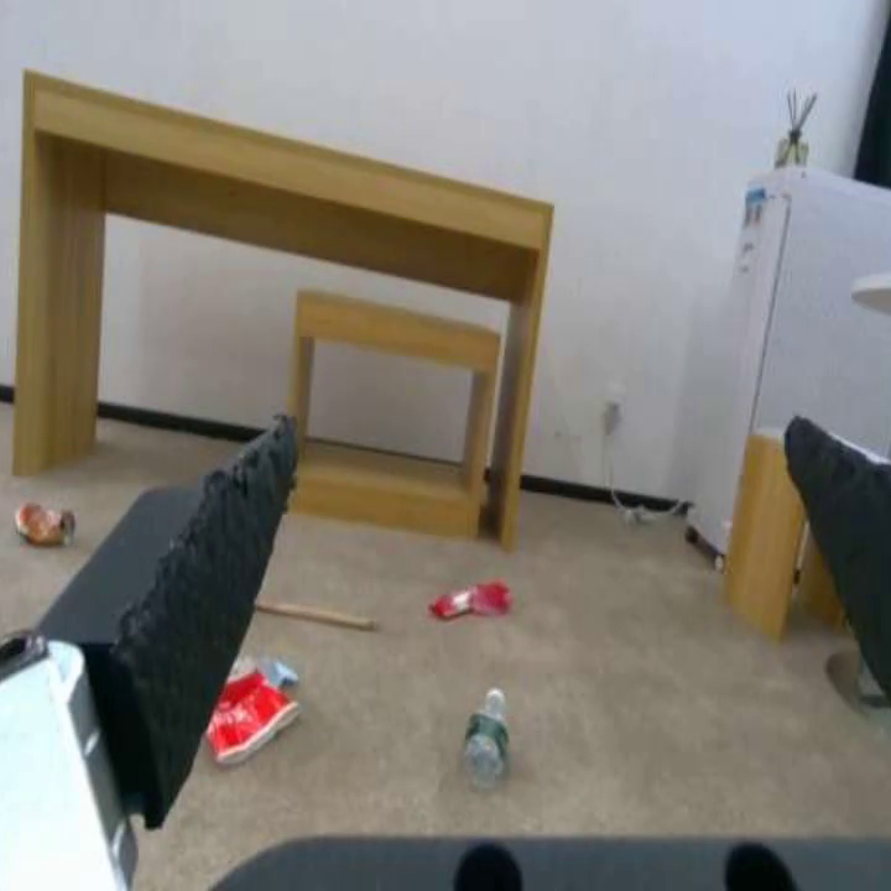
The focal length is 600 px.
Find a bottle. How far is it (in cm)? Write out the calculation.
Pixel: (485, 740)
Opposite edges: (486, 693), (486, 782)
Span in the image = 782 - 693 = 89 px
Real span ≈ 13.8 cm
Distance from the camera = focal length · real span / span in the image = 600 · 13.8 / 89 = 93.0 cm
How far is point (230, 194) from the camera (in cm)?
167.5
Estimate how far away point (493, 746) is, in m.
0.890
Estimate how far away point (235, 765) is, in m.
0.819
